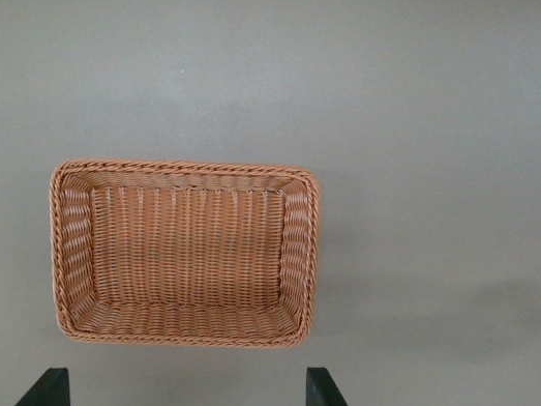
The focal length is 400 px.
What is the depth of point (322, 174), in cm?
55.8
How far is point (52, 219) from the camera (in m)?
0.503
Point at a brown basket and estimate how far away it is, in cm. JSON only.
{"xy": [175, 252], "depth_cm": 57.6}
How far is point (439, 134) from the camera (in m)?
0.550
